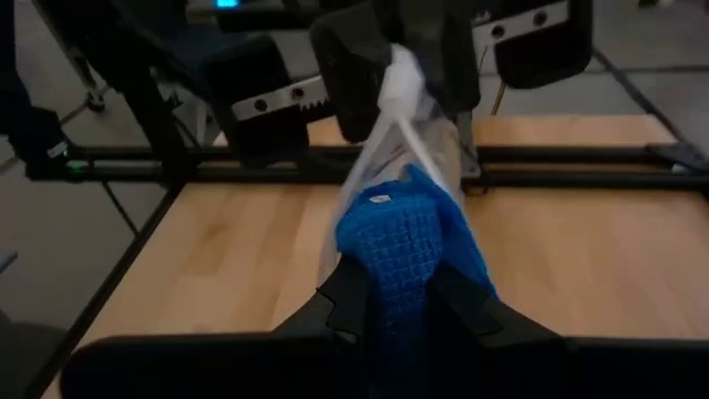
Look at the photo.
[request] Please verify whether the lens is less than 90 centimetres from pixel x=616, y=266. (yes/no)
[reply] Yes
[request] How far away does pixel x=597, y=220 sit from the point where this was shot? Use centimeters. Digits only.
[reply] 44.2
[request] Compute the norm of the vector from pixel x=305, y=85 to pixel x=597, y=220. Use centimeters. Digits only.
[reply] 42.7
[request] depth of pixel x=577, y=96
Use centimeters. Digits only.
[reply] 227.5
